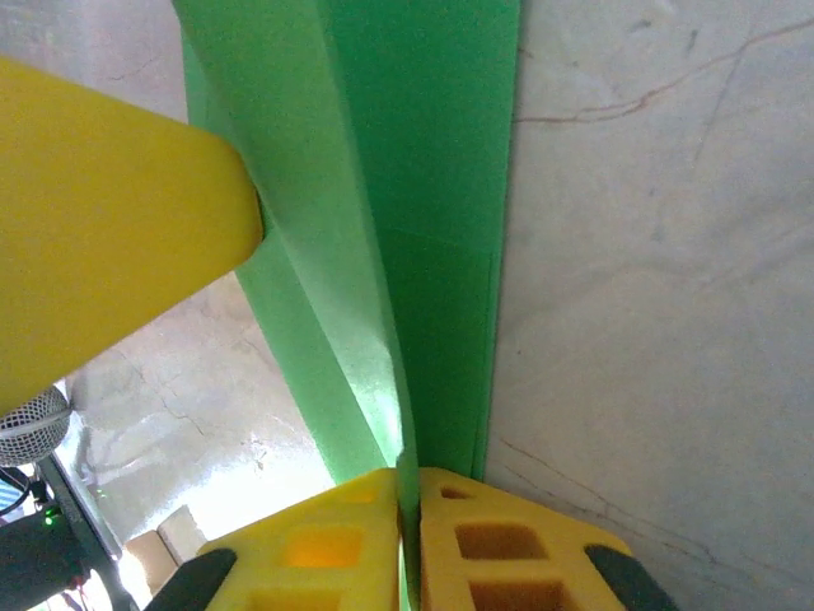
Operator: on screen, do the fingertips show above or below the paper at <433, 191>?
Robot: below
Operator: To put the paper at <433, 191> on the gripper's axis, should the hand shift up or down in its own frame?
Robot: up
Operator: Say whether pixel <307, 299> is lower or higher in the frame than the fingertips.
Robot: higher
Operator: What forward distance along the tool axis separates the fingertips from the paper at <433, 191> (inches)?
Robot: 0.3 inches
